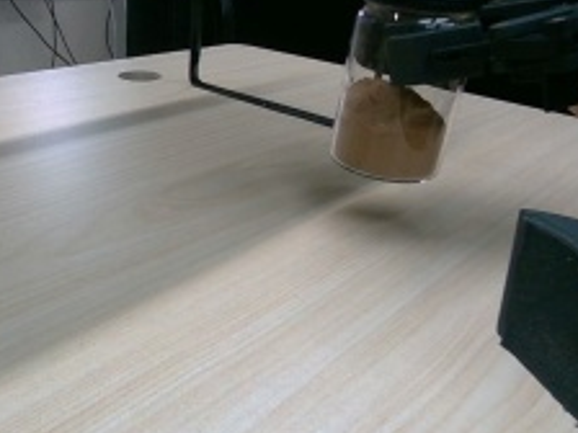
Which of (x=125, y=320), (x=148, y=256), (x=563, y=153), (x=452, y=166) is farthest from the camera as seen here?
(x=563, y=153)

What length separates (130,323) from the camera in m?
0.23

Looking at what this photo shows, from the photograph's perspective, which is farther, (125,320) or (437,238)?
(437,238)

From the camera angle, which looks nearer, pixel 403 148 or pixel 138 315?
pixel 138 315

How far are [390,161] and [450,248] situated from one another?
2.41 inches

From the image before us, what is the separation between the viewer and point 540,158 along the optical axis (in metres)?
0.48

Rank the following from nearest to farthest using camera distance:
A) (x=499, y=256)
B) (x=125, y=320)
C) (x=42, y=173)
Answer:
(x=125, y=320) < (x=499, y=256) < (x=42, y=173)

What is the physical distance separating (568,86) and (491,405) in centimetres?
16.3

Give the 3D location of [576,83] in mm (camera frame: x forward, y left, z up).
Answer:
(293, -136, 64)

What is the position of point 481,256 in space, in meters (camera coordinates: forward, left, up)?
(0.320, -0.099, -0.021)

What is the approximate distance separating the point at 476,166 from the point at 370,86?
0.18 m

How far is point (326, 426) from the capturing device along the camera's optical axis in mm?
197

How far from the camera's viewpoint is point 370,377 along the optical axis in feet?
0.73

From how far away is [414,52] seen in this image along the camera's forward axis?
26.5 cm

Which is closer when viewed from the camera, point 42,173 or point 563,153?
point 42,173

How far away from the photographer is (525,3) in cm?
30.6

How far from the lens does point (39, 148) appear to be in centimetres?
38.5

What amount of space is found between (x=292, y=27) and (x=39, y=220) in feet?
4.02

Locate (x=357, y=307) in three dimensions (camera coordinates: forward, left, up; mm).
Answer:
(262, -29, -41)

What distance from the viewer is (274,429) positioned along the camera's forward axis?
0.628 ft

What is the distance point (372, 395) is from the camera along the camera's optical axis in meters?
0.21

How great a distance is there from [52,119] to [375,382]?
0.35 metres

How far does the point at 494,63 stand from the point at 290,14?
4.027 feet
